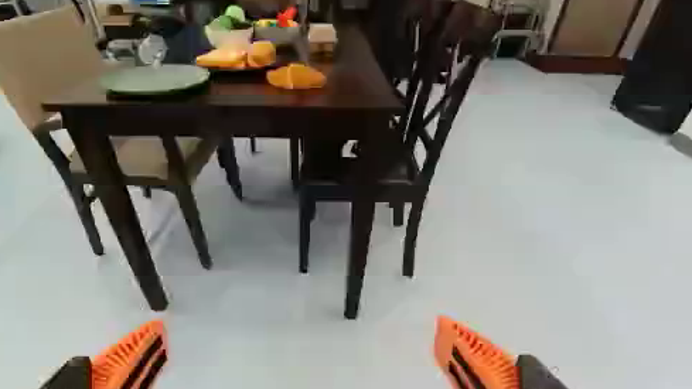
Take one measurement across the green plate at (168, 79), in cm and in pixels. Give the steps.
Real span ≈ 24.8 cm
Edges: (101, 83), (208, 78)
Span in the image = √((208 − 101)² + (83 − 78)²) = 107 px
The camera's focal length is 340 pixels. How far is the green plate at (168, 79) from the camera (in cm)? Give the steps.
Depth = focal length × real span / span in the image = 340 × 24.8 / 107 = 78.8 cm
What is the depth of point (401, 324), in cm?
116.3
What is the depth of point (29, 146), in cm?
223.1
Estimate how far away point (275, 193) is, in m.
1.817
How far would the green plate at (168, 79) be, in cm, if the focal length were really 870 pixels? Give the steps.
Depth = focal length × real span / span in the image = 870 × 24.8 / 107 = 201.6 cm
